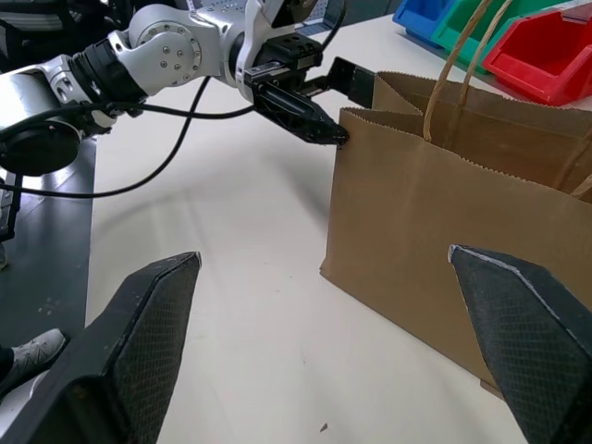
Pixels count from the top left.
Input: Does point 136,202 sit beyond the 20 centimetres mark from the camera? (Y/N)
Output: Y
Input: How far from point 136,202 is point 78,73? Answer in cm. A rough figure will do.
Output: 14 centimetres
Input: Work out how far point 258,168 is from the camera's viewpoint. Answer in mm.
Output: 411 millimetres
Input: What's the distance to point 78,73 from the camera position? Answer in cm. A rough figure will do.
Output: 29 centimetres
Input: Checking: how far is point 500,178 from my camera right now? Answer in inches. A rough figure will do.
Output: 7 inches
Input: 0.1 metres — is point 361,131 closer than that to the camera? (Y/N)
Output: N
